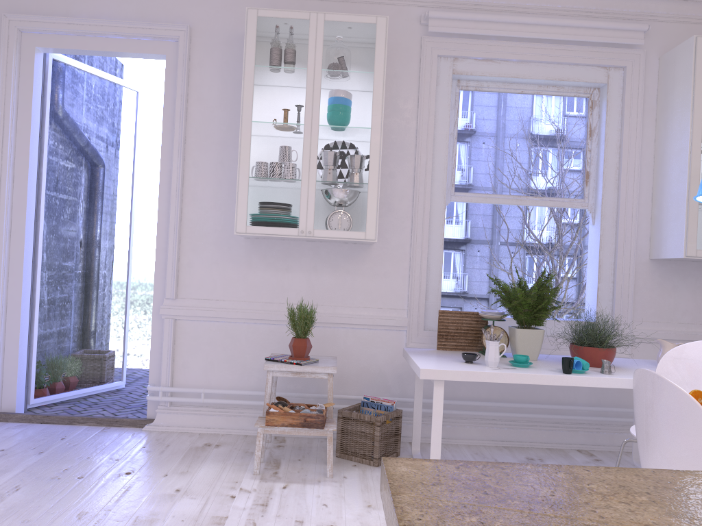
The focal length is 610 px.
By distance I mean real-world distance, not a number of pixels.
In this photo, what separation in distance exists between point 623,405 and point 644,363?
583mm

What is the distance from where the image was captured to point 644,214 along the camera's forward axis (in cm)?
394

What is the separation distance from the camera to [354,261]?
12.8 feet

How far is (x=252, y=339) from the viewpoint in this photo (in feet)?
12.7

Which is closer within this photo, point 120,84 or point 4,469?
point 4,469

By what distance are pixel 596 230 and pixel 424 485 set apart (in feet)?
12.2

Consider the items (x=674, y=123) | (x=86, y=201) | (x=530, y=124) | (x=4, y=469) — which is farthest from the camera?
(x=86, y=201)

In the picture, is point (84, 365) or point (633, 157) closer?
point (633, 157)

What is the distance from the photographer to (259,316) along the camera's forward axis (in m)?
3.85

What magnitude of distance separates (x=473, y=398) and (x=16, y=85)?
3535 millimetres

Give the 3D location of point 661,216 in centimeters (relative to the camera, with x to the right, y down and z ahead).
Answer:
(195, -29, 382)

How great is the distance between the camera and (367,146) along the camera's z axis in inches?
138

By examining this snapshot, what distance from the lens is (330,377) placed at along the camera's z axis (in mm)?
3319

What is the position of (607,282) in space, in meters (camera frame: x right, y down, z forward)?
(1.68, 0.13, 3.97)

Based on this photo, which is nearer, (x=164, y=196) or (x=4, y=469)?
(x=4, y=469)

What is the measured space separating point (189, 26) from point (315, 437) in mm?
2706

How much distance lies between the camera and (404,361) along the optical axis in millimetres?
3897

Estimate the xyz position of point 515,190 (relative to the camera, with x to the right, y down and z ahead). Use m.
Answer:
(1.10, -0.49, 4.07)

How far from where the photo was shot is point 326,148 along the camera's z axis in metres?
3.49

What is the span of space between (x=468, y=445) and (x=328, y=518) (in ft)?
4.83

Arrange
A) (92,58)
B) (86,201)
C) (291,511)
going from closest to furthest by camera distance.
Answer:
(291,511) → (86,201) → (92,58)

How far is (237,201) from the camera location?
3.48m

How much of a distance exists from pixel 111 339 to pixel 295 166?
2.29 meters
